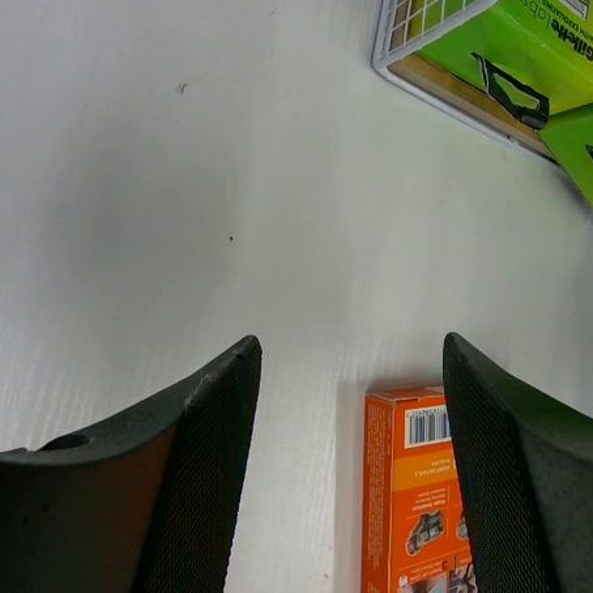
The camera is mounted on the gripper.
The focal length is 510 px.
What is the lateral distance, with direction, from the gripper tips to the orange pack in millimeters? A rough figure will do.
About 32 mm right, I think.
